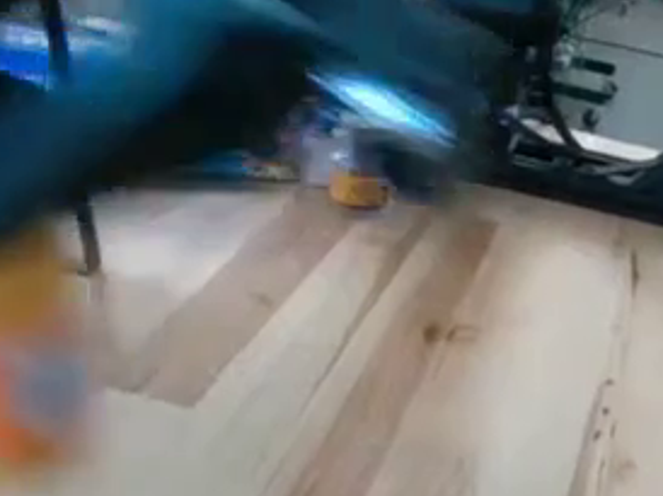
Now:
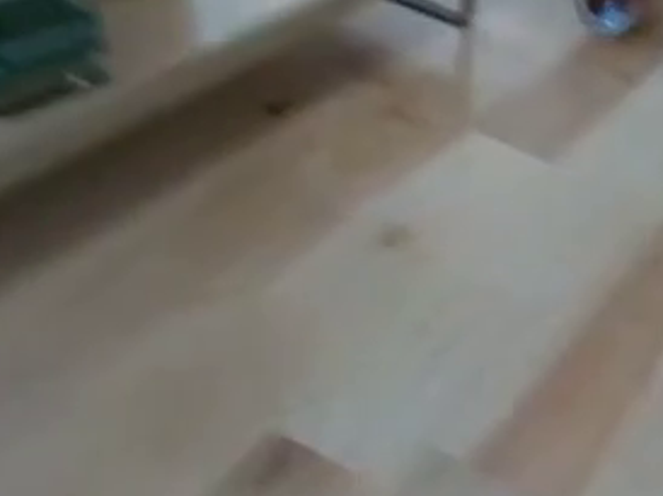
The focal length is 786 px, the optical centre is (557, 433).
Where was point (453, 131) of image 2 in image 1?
[81, 391]
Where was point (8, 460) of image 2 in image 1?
out of view
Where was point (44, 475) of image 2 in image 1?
out of view
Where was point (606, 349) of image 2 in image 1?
out of view
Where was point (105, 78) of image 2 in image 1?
out of view
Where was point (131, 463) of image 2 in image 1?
out of view
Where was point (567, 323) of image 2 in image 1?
out of view
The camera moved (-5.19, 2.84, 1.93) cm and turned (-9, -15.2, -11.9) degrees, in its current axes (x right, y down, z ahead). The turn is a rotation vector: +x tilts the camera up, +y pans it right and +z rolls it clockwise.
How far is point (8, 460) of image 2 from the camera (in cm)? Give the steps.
In image 1: out of view, so can't triangulate
Depth by eye ≈ 21.2 cm
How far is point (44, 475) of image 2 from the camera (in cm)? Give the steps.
In image 1: out of view, so can't triangulate
Depth by eye ≈ 21.1 cm
